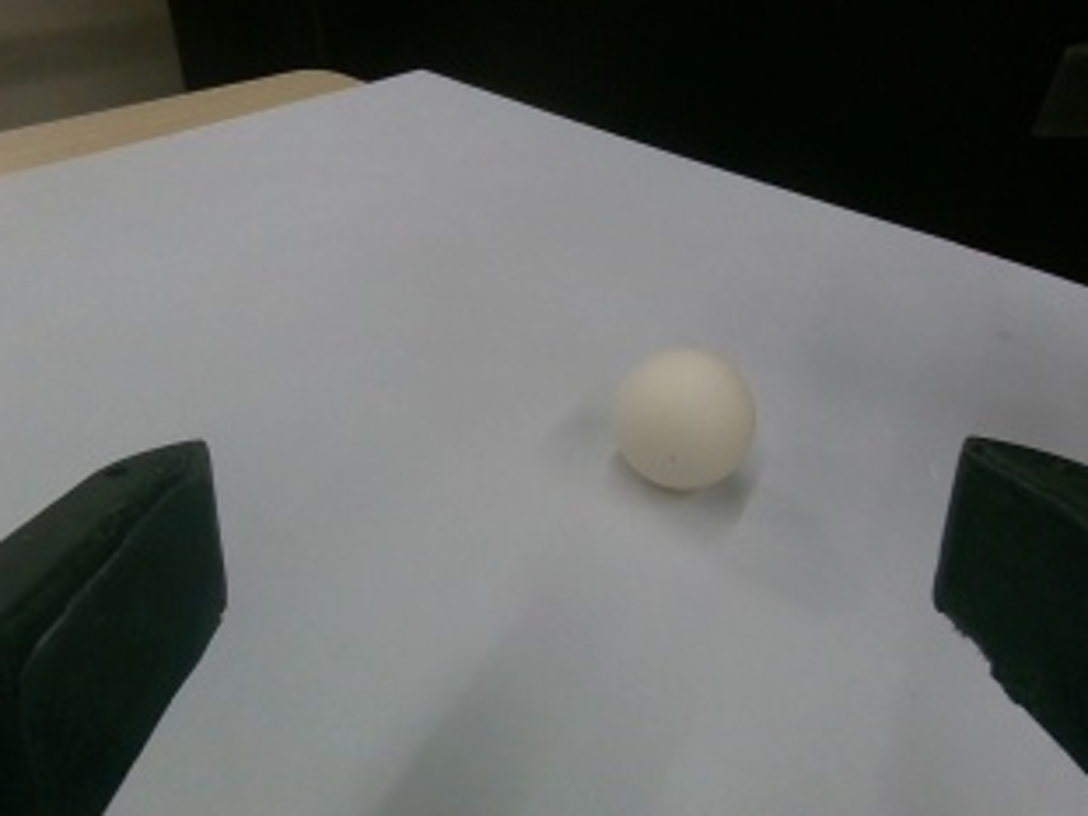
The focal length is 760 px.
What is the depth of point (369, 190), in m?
0.366
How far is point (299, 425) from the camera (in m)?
0.232
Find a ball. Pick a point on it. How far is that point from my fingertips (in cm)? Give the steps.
Where the fingertips would meet: at (565, 471), depth ≈ 11.4 cm
Ball: at (683, 418), depth ≈ 20.6 cm
Forward = object depth - fingertip depth = 20.6 - 11.4 = 9.2 cm
Right of the fingertips ≈ 4.0 cm
Down from the fingertips ≈ -0.8 cm
Straight-line distance = √(forward² + right² + down²) = √(9.2² + 4.0² + (-0.8)²) = 10.1 cm
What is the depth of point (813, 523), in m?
0.225
